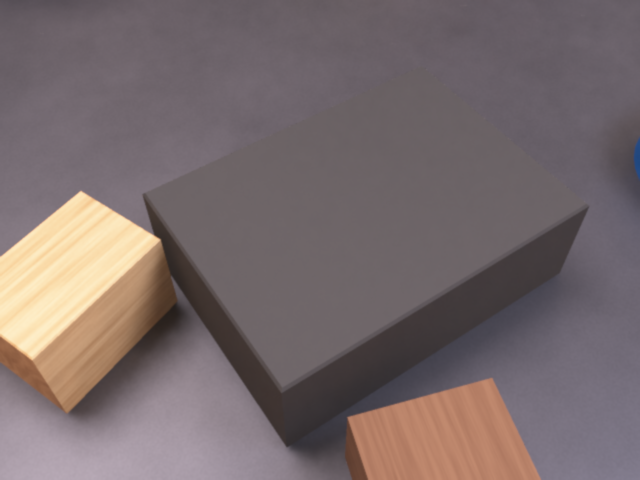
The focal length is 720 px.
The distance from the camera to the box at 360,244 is 21cm.
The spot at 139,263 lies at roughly 21cm from the camera.
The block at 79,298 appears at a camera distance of 20cm.
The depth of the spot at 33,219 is 26cm.
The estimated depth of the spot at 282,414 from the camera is 19cm.
